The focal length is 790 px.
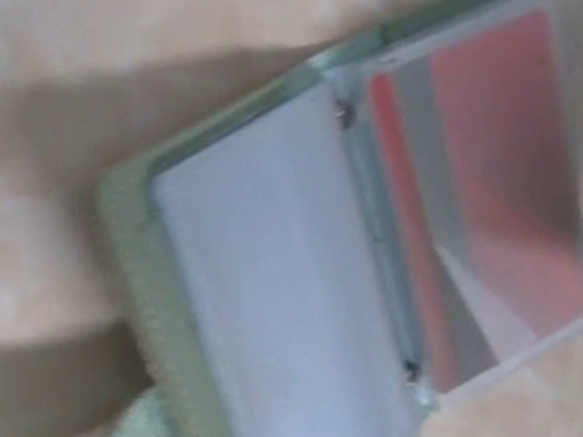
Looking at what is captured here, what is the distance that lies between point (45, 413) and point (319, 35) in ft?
0.350

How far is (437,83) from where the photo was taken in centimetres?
19.4

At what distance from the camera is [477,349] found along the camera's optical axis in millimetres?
215

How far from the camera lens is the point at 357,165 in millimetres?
188

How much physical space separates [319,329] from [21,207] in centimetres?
7.0

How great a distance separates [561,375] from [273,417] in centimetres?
14.5

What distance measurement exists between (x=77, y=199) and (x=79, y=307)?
0.021 metres

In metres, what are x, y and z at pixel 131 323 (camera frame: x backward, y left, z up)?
(-0.160, 0.033, -0.022)

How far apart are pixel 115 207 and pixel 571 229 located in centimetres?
13.7

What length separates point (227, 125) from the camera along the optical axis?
160mm

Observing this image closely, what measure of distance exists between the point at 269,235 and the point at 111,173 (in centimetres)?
3.7

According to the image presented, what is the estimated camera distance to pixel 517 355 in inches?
8.77

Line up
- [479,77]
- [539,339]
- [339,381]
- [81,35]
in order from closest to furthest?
1. [81,35]
2. [339,381]
3. [479,77]
4. [539,339]

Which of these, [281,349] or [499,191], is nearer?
[281,349]

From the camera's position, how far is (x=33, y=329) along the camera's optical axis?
0.146 meters

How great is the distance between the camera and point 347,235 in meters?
0.182

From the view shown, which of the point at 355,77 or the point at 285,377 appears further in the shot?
the point at 355,77

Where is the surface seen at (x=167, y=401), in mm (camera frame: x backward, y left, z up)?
(-150, 24, -36)

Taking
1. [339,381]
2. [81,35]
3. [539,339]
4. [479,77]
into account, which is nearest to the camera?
[81,35]

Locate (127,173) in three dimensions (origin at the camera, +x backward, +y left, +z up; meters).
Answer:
(-0.141, 0.030, 0.008)

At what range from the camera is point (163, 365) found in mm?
146

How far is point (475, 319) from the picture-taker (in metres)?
0.213

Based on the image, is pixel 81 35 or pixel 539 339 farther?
pixel 539 339
